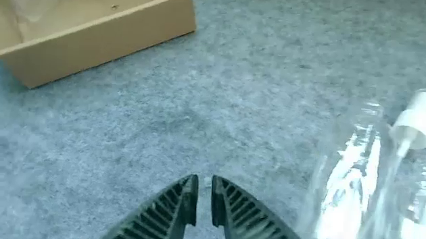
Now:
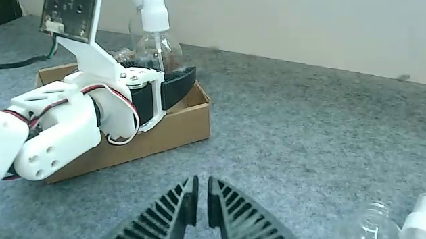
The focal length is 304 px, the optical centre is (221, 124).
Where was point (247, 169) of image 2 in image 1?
[239, 66]
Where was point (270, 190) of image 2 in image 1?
[263, 88]
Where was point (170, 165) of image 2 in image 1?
[157, 64]
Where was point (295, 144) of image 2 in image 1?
[290, 36]
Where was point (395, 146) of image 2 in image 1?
[397, 35]
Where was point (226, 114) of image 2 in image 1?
[214, 1]
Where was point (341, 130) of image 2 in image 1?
[340, 18]
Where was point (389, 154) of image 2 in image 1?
[390, 44]
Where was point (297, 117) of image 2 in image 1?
[294, 3]
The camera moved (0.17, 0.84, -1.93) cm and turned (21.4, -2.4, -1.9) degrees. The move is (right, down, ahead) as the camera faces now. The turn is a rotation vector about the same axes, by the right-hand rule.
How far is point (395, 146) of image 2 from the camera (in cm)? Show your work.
Same point in image 1: (397, 35)
Lens distortion: small
Without the rotation = (397, 35) rotated by (-21.4, 2.4, 1.9) degrees = (409, 156)
Shift in x = 409 − 395 = 14 px
Pixels from centre = 409 − 221 = 188 px
Depth = (focal length × move right − pixels from centre × move ahead) ÷ shift = (304 × 0.17 − 188 × (-1.93)) ÷ 14 = (51.68 − (-362.84)) ÷ 14 = 414.52 ÷ 14 = 29.6 cm
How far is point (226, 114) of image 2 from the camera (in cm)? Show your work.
Same point in image 1: (214, 1)
Lens distortion: small
Without the rotation = (214, 1) rotated by (-21.4, 2.4, 1.9) degrees = (229, 121)
Shift in y = 121 − 114 = 7 px, too small to triangulate
Depth ≈ 33.8 cm
